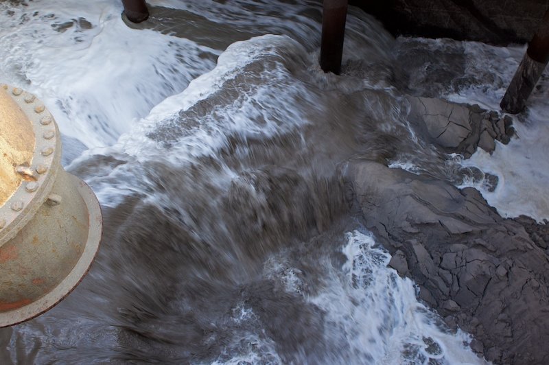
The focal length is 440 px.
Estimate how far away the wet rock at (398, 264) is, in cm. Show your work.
Opposite edges: (390, 258), (408, 273)
Physical size: about 19.1 cm
Size in the image = sqrt((408 - 390)^2 + (273 - 258)^2) = 23 px
Depth = focal length * physical size / size in the image = 440 * 19.1 / 23 = 365.4 cm
